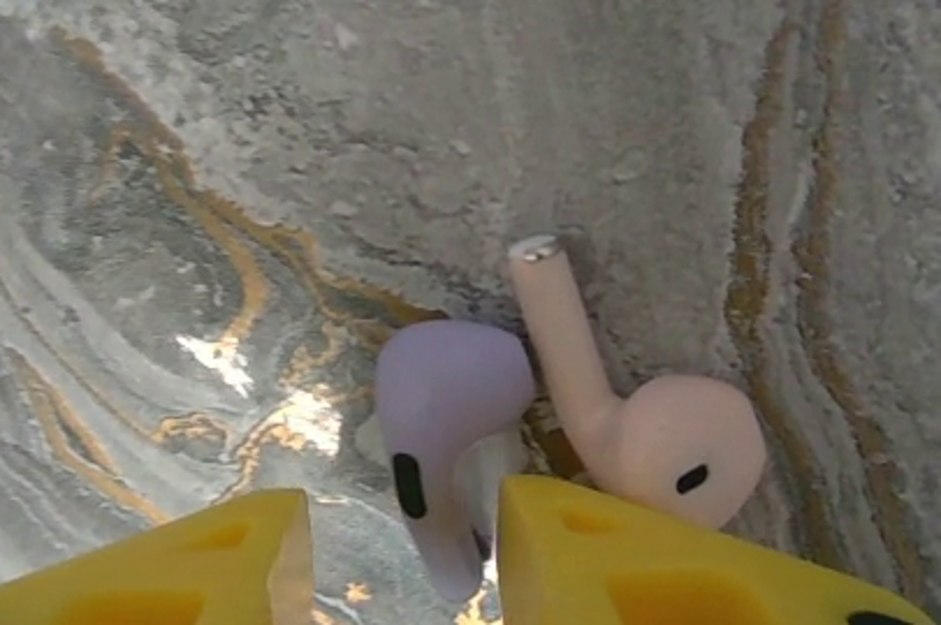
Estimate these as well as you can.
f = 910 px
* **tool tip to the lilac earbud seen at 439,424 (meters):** 0.012
